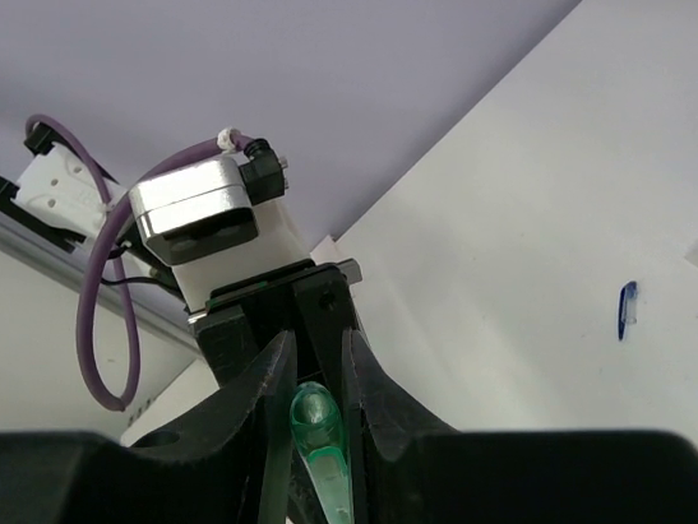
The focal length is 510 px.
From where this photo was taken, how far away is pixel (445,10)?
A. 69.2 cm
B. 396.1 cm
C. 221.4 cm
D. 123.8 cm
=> A
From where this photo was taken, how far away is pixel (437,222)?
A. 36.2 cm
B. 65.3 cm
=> B
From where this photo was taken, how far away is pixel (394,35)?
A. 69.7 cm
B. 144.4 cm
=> A
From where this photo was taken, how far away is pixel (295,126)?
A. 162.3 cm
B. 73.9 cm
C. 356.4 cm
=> B
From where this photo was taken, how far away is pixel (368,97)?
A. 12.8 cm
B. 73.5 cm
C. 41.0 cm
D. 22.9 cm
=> B
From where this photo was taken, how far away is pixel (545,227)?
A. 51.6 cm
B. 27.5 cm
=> A
